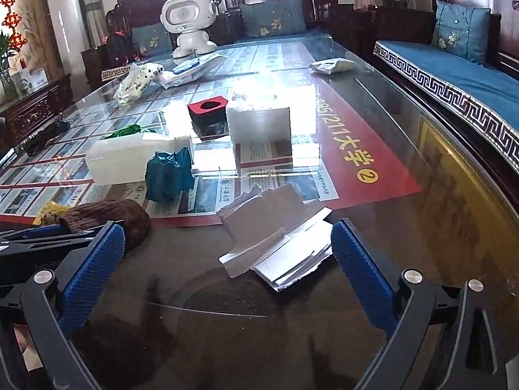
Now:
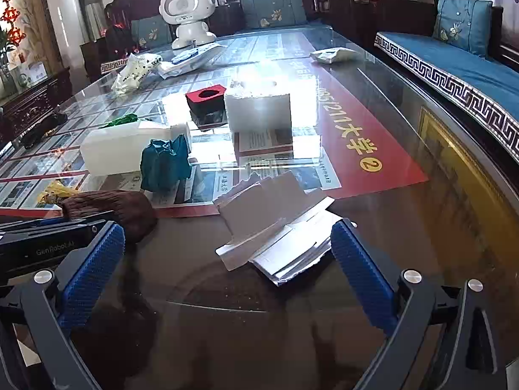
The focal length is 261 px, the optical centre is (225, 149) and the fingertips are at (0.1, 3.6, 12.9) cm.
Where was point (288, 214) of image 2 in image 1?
[288, 224]
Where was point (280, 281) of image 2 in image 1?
[280, 287]
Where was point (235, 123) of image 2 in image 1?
[237, 135]
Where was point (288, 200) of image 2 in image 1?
[288, 210]
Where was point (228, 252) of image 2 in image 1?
[231, 260]
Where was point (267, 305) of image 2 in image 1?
[266, 310]
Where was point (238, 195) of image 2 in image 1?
[241, 206]
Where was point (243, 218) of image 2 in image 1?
[245, 228]
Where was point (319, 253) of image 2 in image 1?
[317, 261]
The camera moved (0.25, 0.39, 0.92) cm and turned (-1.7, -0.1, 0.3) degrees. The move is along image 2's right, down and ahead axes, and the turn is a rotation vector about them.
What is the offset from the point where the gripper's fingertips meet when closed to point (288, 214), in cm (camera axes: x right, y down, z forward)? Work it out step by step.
Same point in image 1: (288, 224)
Lens distortion: small
Without the rotation = (288, 224) rotated by (1.7, 0.1, -0.3) degrees = (288, 215)
Disparity in y = 215 − 214 = 1 px, too small to triangulate
Depth ≈ 19.9 cm
Right of the camera ≈ 5.0 cm
Down from the camera ≈ 5.2 cm
Offset = (right, down, depth) − fingertips = (5.0, 5.2, 19.9) − (0.1, 3.6, 12.9) = (4.9, 1.6, 7.0) cm
Between the fingers? no
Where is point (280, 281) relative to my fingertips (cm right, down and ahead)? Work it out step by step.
Same point in image 1: (280, 287)
Lens distortion: too large to triangulate
Depth ≈ 14.5 cm
Right of the camera ≈ 3.4 cm
Down from the camera ≈ 8.1 cm
Offset = (right, down, depth) − fingertips = (3.4, 8.1, 14.5) − (0.1, 3.6, 12.9) = (3.3, 4.5, 1.6) cm
Between the fingers? no
